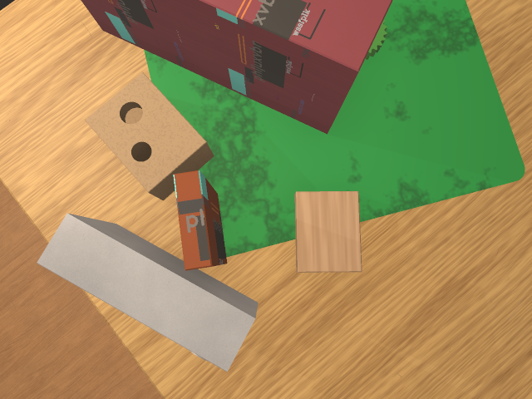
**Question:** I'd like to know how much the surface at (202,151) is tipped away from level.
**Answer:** 89°.

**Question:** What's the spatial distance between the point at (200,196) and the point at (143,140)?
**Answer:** 92 mm.

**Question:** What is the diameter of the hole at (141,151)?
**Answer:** 16 mm.

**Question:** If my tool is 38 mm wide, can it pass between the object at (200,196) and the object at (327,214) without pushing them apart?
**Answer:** Yes.

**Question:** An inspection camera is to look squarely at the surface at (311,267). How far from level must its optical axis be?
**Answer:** 88°.

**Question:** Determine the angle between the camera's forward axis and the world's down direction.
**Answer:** 8°.

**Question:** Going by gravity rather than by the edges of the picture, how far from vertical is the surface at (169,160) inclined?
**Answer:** 90°.

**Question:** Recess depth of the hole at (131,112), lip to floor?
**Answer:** 13 mm.

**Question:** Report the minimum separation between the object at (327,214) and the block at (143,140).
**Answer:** 79 mm.

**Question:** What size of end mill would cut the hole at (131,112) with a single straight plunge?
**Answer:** 18 mm.

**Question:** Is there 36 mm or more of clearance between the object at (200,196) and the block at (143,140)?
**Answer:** No.

